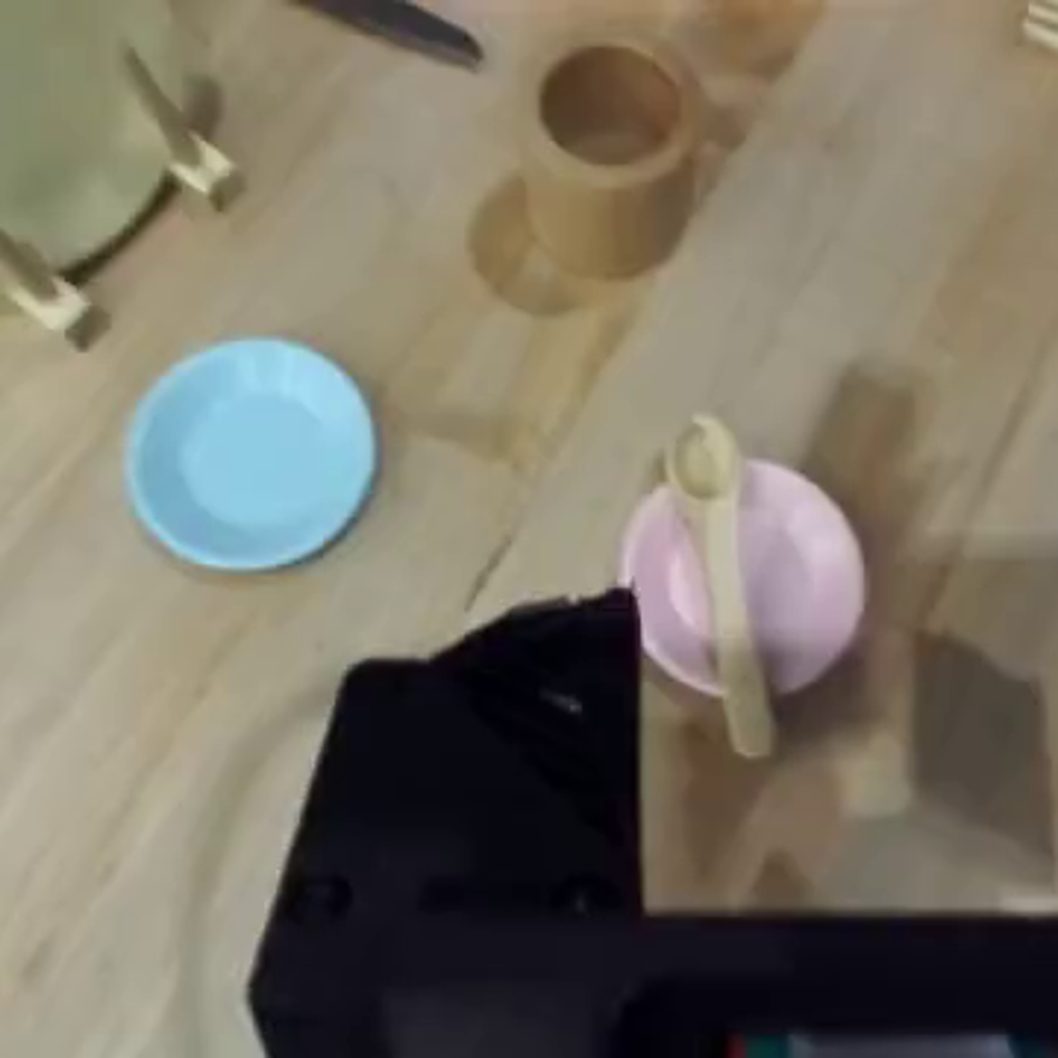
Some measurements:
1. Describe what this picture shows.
A black gripper is above a wooden surface with a blue dish, a pink dish with a wooden spoon across it, a wooden cup-like container, and part of a green object with pale wooden pieces.
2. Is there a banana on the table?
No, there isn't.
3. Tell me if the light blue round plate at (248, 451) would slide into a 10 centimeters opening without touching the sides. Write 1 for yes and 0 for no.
1
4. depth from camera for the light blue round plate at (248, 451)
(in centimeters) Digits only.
35.4
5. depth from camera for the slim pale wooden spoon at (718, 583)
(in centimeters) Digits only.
34.3
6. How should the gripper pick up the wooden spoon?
Close gently across the narrow handle and lift it straight up so the dish beneath isn't disturbed.
